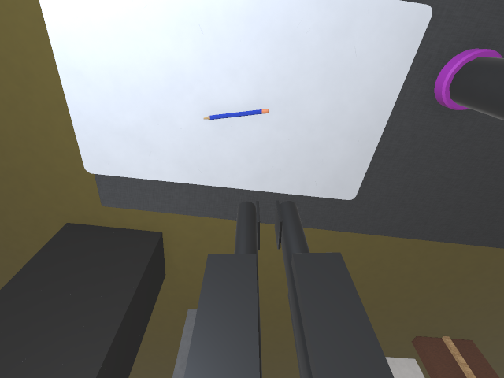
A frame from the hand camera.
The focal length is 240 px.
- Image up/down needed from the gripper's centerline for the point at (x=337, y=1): up
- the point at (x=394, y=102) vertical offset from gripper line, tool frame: up 0.7 cm
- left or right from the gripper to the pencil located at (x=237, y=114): left
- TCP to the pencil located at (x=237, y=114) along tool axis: 30.0 cm
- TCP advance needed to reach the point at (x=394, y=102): 30.6 cm
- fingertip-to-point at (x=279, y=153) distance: 32.3 cm
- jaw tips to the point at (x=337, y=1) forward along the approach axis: 30.5 cm
